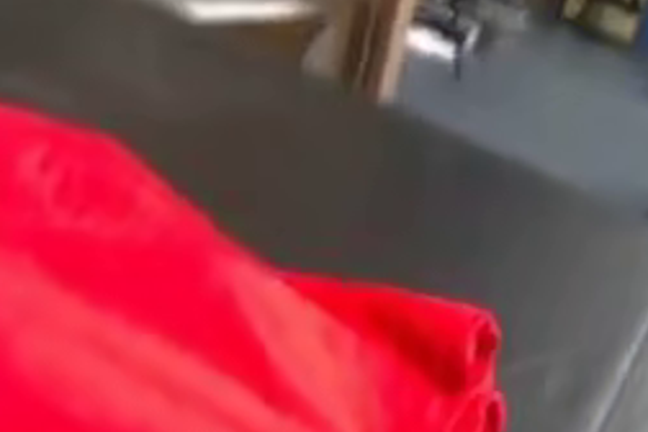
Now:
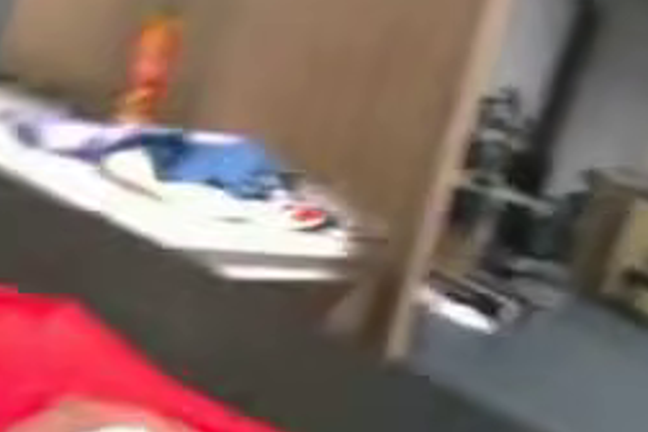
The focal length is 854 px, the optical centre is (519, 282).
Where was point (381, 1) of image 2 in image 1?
out of view
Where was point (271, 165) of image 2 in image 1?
out of view
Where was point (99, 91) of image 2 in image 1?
out of view
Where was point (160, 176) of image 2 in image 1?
out of view
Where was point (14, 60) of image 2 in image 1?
out of view
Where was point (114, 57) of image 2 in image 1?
out of view
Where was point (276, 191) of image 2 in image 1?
out of view
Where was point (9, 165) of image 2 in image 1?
out of view
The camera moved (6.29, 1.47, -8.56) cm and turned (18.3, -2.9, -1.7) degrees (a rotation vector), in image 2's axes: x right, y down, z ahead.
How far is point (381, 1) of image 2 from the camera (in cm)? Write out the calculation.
Match in image 1: out of view, so can't triangulate
Depth by eye ≈ 156.2 cm
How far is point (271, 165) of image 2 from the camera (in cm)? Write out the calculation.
Match in image 1: out of view, so can't triangulate
Depth by eye ≈ 113.4 cm
